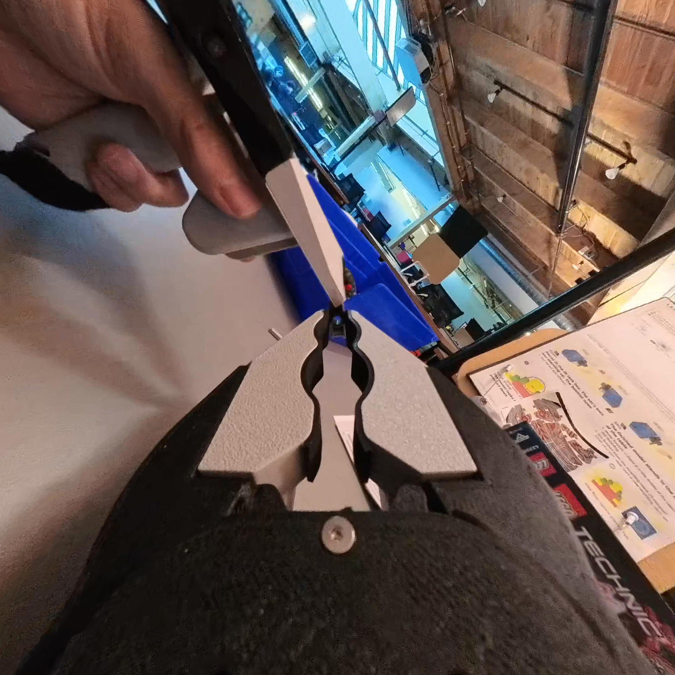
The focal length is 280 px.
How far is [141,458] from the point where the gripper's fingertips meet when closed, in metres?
0.111

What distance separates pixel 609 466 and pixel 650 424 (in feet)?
0.322

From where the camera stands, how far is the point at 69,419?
10.8cm

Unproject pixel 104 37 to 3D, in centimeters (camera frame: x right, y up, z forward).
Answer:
(-7.5, 9.7, 9.1)

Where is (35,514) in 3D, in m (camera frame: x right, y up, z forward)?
(-0.094, -0.055, 0.088)

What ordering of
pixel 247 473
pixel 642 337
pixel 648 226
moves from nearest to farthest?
1. pixel 247 473
2. pixel 642 337
3. pixel 648 226

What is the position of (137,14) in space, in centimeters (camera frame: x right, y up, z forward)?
(-6.4, 10.4, 9.1)

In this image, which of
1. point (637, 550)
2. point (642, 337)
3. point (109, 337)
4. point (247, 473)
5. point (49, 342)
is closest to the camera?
point (247, 473)

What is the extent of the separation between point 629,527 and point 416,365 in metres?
0.495

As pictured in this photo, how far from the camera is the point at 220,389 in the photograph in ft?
0.278

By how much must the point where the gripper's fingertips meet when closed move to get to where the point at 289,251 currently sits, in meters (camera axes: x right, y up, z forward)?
(-0.060, 0.094, 0.202)

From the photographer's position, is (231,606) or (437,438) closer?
(231,606)

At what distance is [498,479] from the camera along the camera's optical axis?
0.062 m

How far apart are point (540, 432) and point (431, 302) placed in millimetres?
1580

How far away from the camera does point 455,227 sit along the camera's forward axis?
1.929 m

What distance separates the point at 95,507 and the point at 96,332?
0.078 meters

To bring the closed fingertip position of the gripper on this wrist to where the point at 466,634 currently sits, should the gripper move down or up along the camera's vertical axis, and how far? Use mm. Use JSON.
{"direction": "down", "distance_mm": 56}

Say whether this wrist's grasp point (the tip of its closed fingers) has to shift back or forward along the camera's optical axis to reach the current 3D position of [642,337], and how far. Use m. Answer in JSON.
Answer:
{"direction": "forward", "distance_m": 0.336}

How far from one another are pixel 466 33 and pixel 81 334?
608.5 centimetres

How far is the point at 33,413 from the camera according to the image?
0.101m

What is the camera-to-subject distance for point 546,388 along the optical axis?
1.502 feet

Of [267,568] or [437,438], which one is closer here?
[267,568]

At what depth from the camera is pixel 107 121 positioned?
0.384 ft

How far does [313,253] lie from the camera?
0.124 m

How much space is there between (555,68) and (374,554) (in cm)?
506.2

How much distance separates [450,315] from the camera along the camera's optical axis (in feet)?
8.370

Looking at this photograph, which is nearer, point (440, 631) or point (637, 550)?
point (440, 631)
